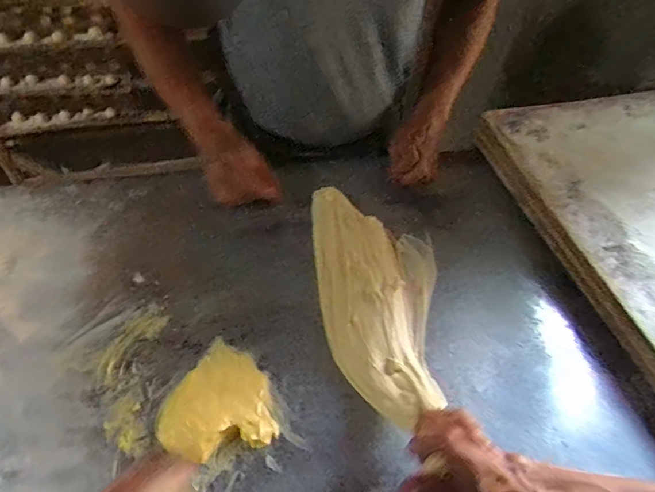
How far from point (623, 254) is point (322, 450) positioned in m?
0.477

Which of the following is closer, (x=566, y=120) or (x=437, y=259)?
(x=437, y=259)

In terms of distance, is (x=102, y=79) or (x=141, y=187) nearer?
(x=141, y=187)

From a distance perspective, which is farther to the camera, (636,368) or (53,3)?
(53,3)

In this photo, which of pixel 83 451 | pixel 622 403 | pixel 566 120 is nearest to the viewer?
pixel 83 451

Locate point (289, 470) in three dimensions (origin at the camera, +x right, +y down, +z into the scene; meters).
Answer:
(-0.039, 0.230, 0.462)

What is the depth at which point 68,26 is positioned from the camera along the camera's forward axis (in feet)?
4.407

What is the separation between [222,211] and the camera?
0.642 meters

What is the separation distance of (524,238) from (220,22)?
56.5 centimetres

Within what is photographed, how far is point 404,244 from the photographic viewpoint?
2.169 feet

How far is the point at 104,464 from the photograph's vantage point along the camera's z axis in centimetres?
44.3

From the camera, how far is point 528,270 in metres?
0.632

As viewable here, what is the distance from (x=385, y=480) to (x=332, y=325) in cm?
17.9

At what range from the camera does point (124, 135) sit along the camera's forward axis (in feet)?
5.466

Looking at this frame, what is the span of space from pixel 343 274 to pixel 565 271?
311 mm

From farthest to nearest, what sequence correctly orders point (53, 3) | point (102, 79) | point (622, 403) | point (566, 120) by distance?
point (102, 79) > point (53, 3) > point (566, 120) > point (622, 403)

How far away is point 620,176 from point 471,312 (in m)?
0.348

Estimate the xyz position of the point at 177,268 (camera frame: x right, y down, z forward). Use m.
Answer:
(-0.199, 0.030, 0.596)

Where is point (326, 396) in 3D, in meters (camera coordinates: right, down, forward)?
(-0.002, 0.170, 0.508)

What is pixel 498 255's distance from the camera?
2.135 ft

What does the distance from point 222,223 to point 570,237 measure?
493 millimetres

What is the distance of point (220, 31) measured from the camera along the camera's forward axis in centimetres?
70.3

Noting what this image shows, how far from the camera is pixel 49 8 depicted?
129.9 centimetres
